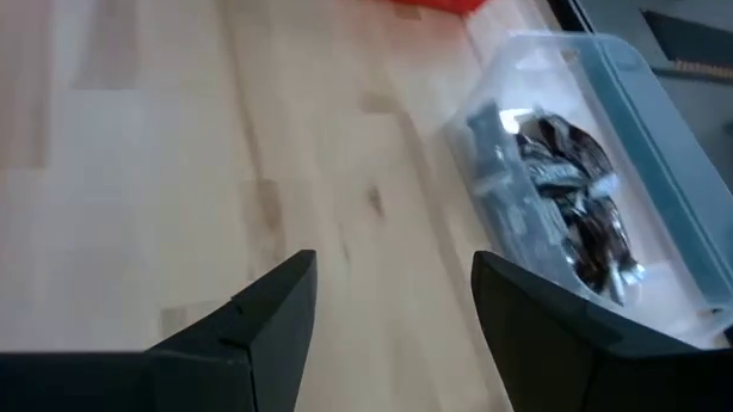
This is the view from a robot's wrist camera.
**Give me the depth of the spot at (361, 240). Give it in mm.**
235 mm.

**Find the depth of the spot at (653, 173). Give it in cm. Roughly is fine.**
35 cm.

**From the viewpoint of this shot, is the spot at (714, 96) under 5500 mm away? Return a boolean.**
True

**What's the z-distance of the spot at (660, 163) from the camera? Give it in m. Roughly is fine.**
0.35 m.

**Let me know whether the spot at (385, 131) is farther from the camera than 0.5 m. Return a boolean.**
False

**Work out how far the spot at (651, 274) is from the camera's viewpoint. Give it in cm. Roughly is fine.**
31 cm.

